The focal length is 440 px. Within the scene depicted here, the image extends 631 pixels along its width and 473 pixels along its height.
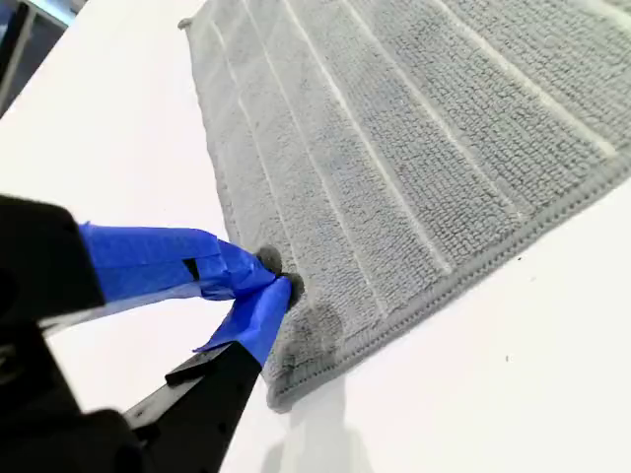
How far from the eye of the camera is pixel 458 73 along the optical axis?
0.149 meters

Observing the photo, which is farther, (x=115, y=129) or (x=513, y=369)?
(x=115, y=129)

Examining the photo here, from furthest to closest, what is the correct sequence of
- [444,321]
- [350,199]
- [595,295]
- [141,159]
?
[141,159] > [350,199] > [444,321] > [595,295]

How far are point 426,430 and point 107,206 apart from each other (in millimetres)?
279

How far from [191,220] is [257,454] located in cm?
12.7

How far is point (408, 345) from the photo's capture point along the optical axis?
0.130 metres

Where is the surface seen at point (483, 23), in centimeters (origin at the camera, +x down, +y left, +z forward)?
(-7.0, -5.4, 14.8)

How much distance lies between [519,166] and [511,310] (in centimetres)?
4.0

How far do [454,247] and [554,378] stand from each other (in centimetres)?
4.2

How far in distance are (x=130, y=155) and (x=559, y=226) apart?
0.968 feet

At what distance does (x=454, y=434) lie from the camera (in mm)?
115

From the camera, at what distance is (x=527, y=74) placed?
0.132m

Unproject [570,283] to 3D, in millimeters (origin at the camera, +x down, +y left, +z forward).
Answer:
(12, -61, 109)

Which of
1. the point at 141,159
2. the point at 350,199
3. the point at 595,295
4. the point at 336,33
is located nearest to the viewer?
the point at 595,295

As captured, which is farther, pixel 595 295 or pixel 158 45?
pixel 158 45

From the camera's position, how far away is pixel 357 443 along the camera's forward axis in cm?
13.1

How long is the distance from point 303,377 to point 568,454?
79 millimetres

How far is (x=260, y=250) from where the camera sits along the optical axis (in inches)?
7.38

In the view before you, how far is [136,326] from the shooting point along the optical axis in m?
0.229

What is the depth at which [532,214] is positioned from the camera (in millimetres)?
118

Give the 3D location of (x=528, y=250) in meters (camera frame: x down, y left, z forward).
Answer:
(0.004, -0.055, 0.117)

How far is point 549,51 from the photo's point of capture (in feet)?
0.423
